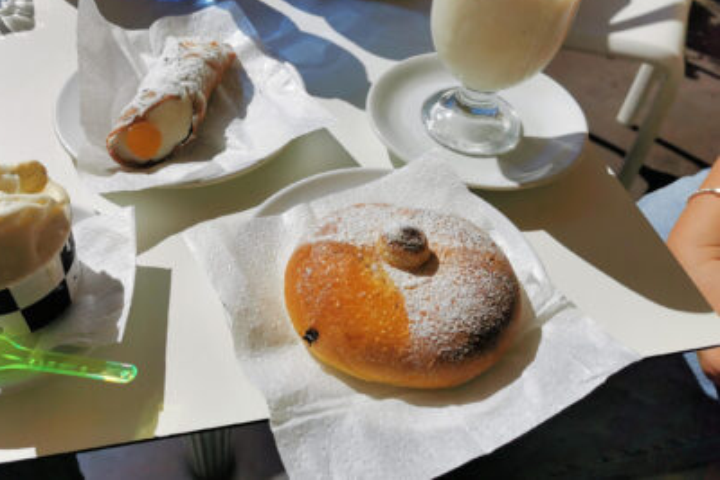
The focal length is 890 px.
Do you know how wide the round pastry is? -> 12.1 centimeters
